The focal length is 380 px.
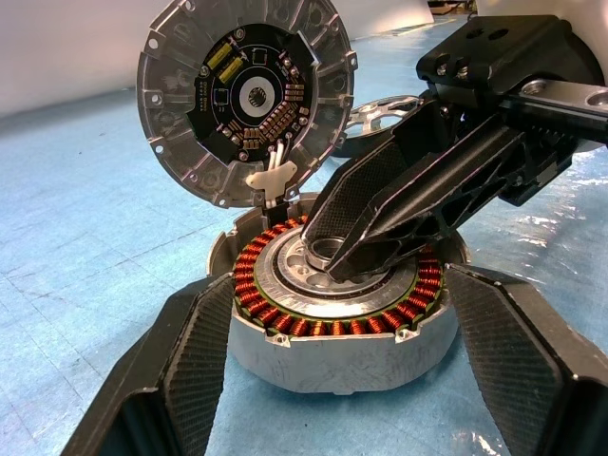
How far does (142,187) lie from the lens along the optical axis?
265mm

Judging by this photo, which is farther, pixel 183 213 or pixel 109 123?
pixel 109 123

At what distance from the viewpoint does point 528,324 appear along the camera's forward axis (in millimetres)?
70

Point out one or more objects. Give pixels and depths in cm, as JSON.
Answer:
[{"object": "lid", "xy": [247, 95], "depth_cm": 14.3}]

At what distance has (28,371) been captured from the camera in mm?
136

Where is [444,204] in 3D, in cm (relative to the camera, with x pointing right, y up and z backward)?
(4.1, 0.8, -11.2)

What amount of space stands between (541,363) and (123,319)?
5.94 inches

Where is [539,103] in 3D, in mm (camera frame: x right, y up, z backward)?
(67, 37, -106)

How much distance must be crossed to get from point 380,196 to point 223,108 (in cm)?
6.8

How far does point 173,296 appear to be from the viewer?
0.281 feet

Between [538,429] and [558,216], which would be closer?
[538,429]

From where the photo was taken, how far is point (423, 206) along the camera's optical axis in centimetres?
11.2

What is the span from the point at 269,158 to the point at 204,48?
0.168 ft

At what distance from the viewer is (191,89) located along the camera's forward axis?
12.7cm

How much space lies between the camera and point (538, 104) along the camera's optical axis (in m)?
0.106

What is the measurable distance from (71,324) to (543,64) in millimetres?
200

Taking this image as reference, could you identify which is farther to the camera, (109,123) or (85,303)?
(109,123)

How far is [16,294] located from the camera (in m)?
0.174
